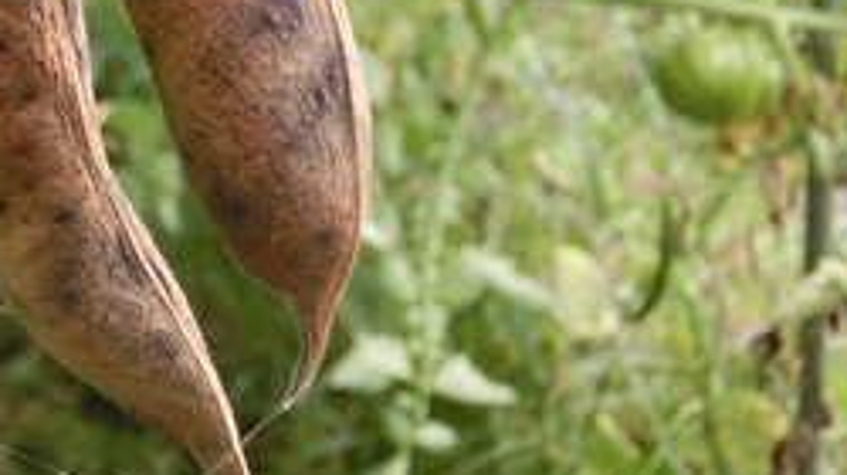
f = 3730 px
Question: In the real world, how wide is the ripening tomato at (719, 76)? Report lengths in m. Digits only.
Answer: 0.04

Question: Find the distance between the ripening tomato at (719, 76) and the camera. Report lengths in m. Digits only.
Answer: 1.26

